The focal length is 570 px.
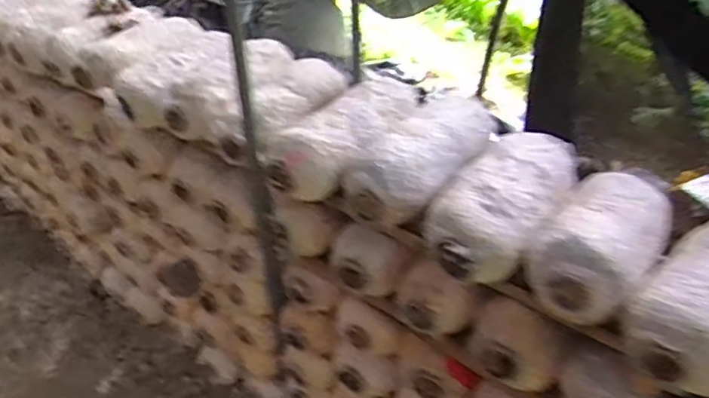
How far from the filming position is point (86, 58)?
126.9 centimetres

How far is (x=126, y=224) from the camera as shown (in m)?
1.527

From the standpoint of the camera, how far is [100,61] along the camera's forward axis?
1274 millimetres

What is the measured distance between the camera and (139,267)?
1.619 metres

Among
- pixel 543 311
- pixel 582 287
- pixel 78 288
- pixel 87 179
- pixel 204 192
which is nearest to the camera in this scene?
pixel 582 287

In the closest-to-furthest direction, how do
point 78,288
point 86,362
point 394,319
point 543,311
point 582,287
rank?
point 582,287
point 543,311
point 394,319
point 86,362
point 78,288

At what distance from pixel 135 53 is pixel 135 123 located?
177 mm

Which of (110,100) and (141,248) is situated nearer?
(110,100)

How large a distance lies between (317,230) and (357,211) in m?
0.122

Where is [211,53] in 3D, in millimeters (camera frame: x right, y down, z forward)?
(-321, -326, 1283)

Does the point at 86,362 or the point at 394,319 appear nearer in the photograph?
the point at 394,319

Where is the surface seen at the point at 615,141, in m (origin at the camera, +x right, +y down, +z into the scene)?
(1.048, -0.231, 2.294)

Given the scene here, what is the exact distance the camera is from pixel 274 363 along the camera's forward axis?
1.366 m

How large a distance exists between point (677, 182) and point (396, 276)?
6.128ft

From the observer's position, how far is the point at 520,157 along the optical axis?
0.948 m

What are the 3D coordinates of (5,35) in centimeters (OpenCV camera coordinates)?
(-88.6, -41.7, 145.3)

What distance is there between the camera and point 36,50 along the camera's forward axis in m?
1.406

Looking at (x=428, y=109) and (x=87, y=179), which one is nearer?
(x=428, y=109)

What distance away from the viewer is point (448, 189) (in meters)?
0.881

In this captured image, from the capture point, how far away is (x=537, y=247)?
2.599 feet

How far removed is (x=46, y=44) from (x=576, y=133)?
7.529ft

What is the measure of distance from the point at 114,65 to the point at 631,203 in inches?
43.13

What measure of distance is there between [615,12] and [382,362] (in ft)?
6.483
